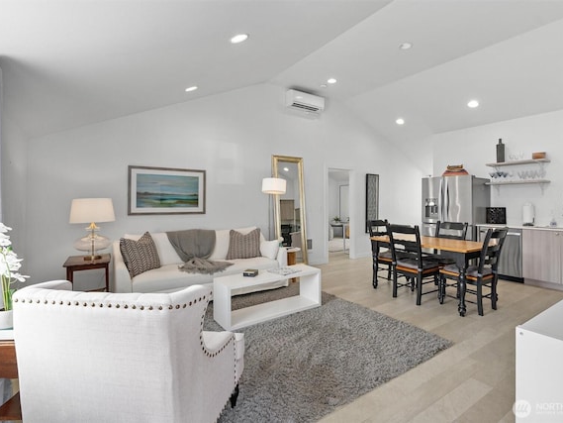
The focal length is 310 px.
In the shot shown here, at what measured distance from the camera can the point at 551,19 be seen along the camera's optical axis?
10.8ft

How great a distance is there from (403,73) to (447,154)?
211cm

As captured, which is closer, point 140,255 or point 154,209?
point 140,255

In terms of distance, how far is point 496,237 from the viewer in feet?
10.7

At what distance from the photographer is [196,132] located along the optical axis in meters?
4.77

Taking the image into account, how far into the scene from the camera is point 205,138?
484 cm

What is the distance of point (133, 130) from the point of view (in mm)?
4288

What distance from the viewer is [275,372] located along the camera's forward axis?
2.20m

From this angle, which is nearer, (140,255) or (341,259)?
(140,255)

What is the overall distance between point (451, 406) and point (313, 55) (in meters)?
4.34

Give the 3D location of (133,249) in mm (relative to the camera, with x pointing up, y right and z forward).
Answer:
(-450, -1772, 3711)

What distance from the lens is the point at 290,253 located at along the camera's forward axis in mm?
4721

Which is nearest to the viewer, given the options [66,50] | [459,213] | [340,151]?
[66,50]

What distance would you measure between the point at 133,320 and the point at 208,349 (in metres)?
0.45

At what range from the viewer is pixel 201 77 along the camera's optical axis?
3564mm

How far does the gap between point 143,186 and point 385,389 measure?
3.84 meters

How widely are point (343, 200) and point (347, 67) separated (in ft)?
18.8

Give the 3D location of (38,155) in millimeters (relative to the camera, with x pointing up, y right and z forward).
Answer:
(669, -2884, 3700)

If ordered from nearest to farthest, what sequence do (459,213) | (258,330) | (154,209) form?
1. (258,330)
2. (154,209)
3. (459,213)

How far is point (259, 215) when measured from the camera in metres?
5.36

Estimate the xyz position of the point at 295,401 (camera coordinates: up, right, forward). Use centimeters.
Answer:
(-117, 9, 190)

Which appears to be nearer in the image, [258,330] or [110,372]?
[110,372]

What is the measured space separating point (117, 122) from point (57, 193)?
3.84 ft
